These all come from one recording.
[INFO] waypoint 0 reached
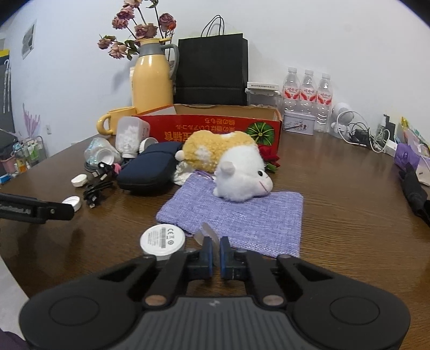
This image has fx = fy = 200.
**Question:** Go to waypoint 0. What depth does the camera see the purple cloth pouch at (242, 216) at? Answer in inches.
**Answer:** 7.9 inches.

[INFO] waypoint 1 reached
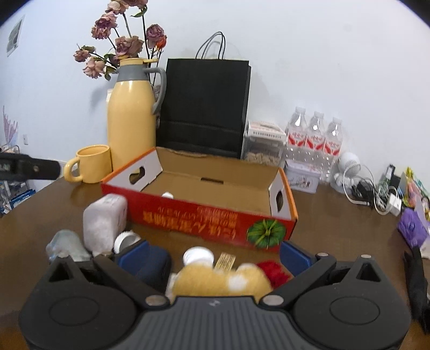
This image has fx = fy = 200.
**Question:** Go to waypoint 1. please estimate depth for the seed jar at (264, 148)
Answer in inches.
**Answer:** 20.5 inches.

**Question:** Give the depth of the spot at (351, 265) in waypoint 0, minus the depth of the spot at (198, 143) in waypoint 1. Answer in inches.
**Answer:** -17.1 inches.

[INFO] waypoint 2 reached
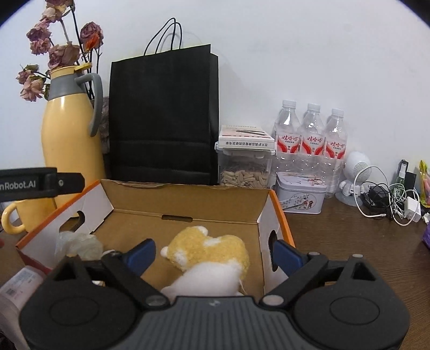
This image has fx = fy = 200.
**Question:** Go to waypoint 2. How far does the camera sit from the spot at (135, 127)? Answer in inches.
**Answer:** 16.1 inches.

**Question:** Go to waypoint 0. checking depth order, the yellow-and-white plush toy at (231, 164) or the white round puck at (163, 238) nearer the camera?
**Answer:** The white round puck.

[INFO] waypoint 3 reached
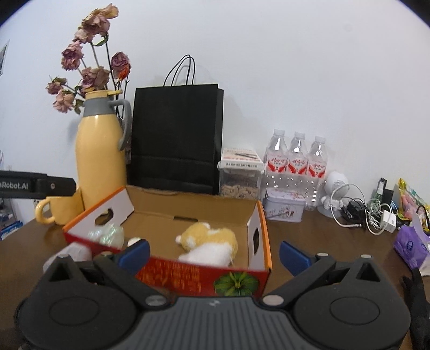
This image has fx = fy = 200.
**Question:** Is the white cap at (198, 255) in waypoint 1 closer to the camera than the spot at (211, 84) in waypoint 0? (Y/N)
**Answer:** Y.

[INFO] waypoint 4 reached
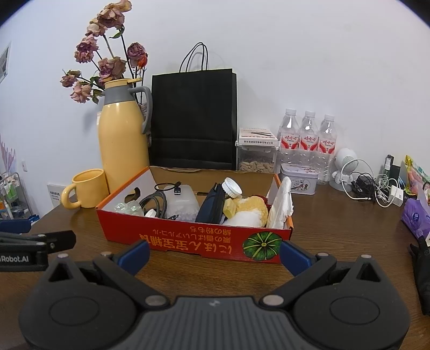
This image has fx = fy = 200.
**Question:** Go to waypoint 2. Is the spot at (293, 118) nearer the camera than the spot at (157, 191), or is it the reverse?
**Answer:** The spot at (157, 191).

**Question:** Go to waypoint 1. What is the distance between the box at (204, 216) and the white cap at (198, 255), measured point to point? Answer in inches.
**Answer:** 2.4 inches.

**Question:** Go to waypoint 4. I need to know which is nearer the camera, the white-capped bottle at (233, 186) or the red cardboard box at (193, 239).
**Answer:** The red cardboard box.

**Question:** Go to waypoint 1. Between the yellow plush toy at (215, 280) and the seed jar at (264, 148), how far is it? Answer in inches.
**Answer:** 16.5 inches.

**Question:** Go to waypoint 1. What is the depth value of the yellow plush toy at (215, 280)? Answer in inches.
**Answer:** 7.1 inches.

